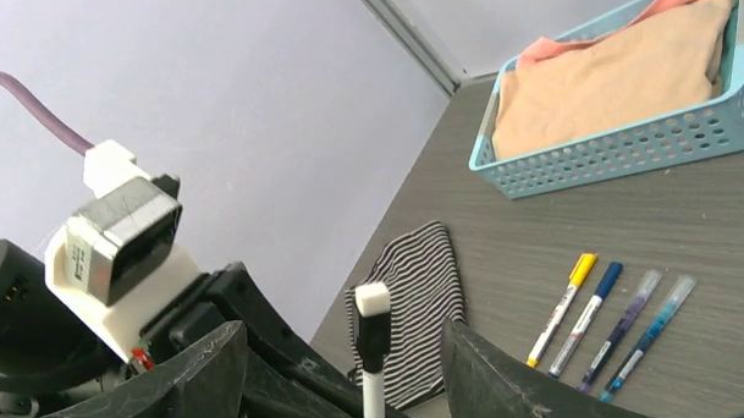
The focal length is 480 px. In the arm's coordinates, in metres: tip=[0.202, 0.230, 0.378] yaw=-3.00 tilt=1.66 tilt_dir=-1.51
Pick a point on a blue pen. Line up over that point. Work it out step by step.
Blue pen: pixel (685, 284)
Going straight down, the gripper lands at: (361, 342)
Gap right in the picture ≈ 0.093 m
Gap up in the picture ≈ 0.213 m
Picture right, in the arm's axes = (cos(yaw), sin(yaw)) = (cos(-3.00), sin(-3.00)) = (-0.990, -0.141)
Picture up, in the arm's axes = (-sin(yaw), cos(yaw)) = (0.141, -0.990)
Move = gap right × picture right + gap up × picture up = 0.093 × (-0.990, -0.141) + 0.213 × (0.141, -0.990) = (-0.062, -0.224) m
Goal = tip + move = (0.202, 0.230) + (-0.062, -0.224) = (0.140, 0.006) m
Length of the move = √((-0.062)² + (-0.224)²) = 0.232 m
Lined up already (within 0.02 m)? 0.232 ≥ 0.02, so no
